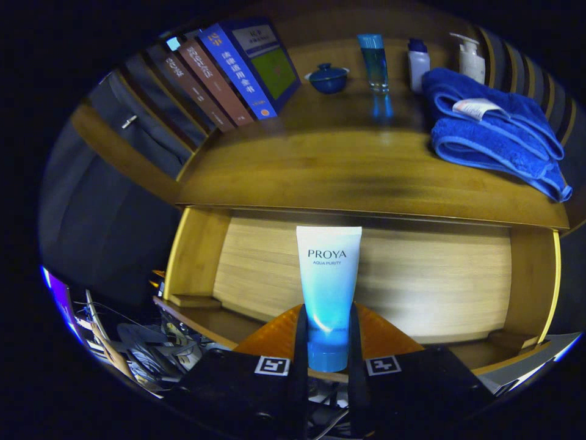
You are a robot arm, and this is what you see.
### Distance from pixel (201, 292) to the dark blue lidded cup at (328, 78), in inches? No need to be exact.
Approximately 18in.

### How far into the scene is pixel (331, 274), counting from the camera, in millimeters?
Approximately 112mm.

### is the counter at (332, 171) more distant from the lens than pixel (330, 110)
Nope.

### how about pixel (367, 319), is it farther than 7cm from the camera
Yep.

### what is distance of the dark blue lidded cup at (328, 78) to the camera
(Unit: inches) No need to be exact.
Approximately 9in.

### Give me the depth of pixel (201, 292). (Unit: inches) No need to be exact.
Approximately 12in.

